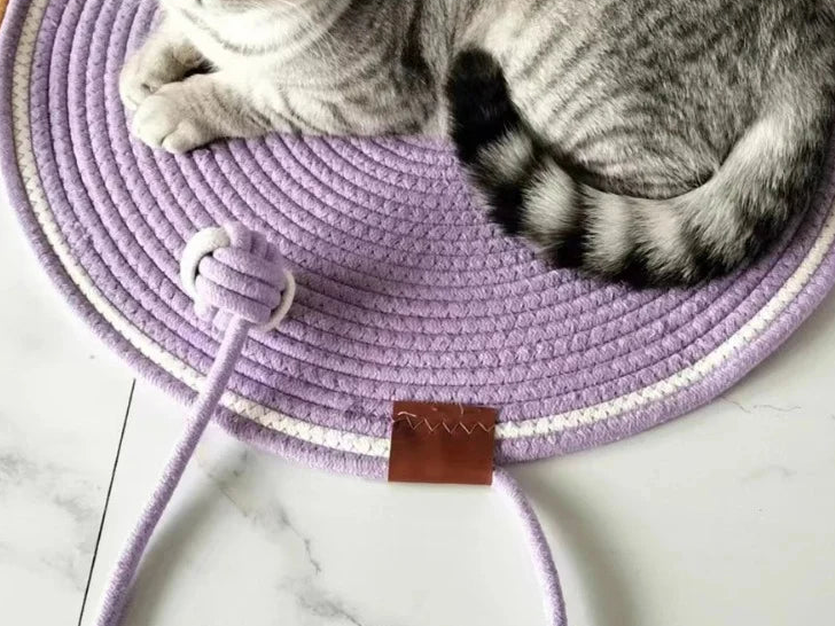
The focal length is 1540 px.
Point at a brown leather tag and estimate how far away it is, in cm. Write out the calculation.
Pixel: (442, 443)
Edge pixels: (390, 443), (493, 444)
Apparent size = sqrt((493 - 390)^2 + (444 - 443)^2) = 103 px
True size: about 4.7 cm
Depth = focal length * true size / apparent size = 1540 * 4.7 / 103 = 70.3 cm
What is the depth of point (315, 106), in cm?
75.5
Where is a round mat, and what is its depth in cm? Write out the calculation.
Pixel: (380, 236)
Edge pixels: (1, 154), (800, 319)
Apparent size = sqrt((800 - 1)^2 + (319 - 154)^2) = 816 px
True size: about 39.3 cm
Depth = focal length * true size / apparent size = 1540 * 39.3 / 816 = 74.2 cm
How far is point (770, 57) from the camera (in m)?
0.69
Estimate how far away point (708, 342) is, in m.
0.73
